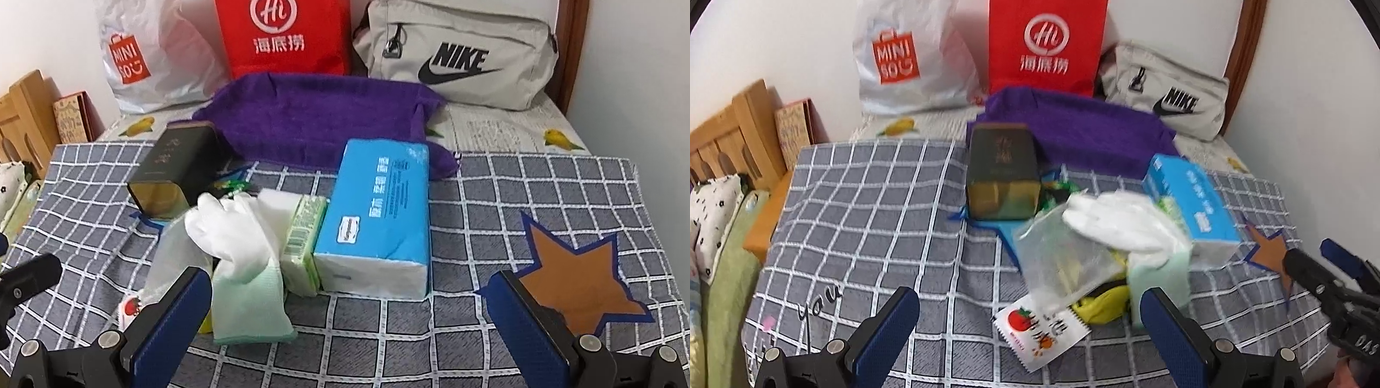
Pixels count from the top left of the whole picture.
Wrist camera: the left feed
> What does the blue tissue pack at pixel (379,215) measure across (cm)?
8.5 cm.
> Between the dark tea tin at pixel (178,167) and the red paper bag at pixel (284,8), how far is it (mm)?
332 mm.
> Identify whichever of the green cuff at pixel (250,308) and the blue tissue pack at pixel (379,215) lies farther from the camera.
The blue tissue pack.
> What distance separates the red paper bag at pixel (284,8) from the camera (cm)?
49.3 cm.
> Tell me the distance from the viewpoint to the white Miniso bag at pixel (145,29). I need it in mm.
438 mm.
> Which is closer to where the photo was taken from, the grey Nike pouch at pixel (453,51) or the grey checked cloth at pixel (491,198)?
The grey checked cloth.
